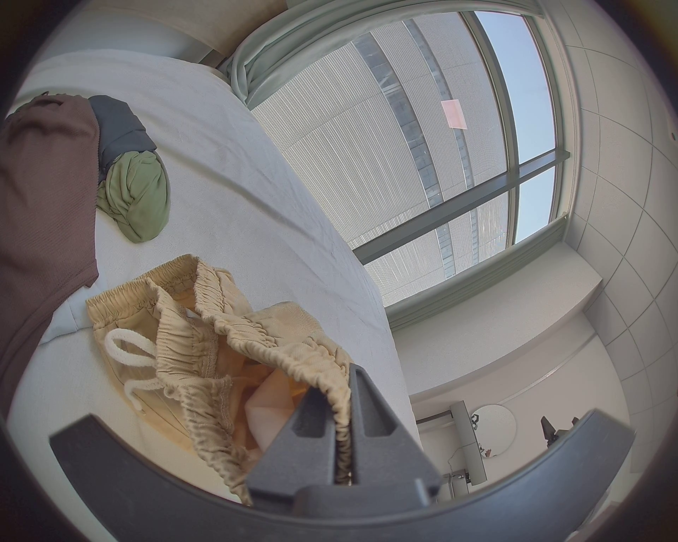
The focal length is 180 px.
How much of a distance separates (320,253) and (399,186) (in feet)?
3.059

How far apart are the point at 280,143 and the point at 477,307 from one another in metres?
2.433

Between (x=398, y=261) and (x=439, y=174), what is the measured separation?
0.803 metres

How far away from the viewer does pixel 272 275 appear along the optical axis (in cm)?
38.5

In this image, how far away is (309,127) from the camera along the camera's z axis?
0.924m

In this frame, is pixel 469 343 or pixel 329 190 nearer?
pixel 329 190

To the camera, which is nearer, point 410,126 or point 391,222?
point 410,126

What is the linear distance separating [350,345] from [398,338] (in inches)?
68.50

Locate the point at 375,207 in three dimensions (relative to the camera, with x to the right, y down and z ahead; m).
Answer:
(0.287, -0.492, 1.347)

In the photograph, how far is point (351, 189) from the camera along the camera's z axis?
4.054ft

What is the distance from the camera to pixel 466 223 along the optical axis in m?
1.405

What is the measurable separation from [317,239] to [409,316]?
1588 mm

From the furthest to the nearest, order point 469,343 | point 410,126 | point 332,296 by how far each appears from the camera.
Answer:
point 469,343
point 410,126
point 332,296

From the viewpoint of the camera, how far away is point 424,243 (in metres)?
1.503

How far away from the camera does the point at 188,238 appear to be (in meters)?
0.228

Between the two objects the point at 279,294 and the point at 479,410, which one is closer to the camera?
the point at 279,294

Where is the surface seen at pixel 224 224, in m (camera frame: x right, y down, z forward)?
(-0.216, -0.089, 0.309)

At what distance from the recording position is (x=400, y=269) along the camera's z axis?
1675 millimetres

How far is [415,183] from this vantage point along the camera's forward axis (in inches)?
48.75

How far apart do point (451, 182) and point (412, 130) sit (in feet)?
1.776

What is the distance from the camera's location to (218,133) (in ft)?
1.282

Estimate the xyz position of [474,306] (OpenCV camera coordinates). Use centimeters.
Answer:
(157.8, 40.1, 179.4)

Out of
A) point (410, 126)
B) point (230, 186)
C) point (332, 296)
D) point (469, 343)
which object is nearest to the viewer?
point (230, 186)
